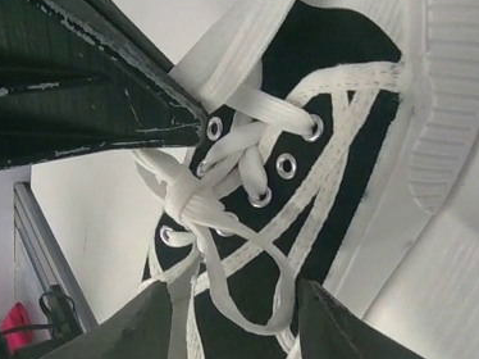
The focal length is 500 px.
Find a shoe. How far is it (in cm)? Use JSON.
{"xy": [343, 80], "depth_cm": 14.5}
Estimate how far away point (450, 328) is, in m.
0.174
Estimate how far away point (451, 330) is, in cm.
17.4
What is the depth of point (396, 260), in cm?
17.8
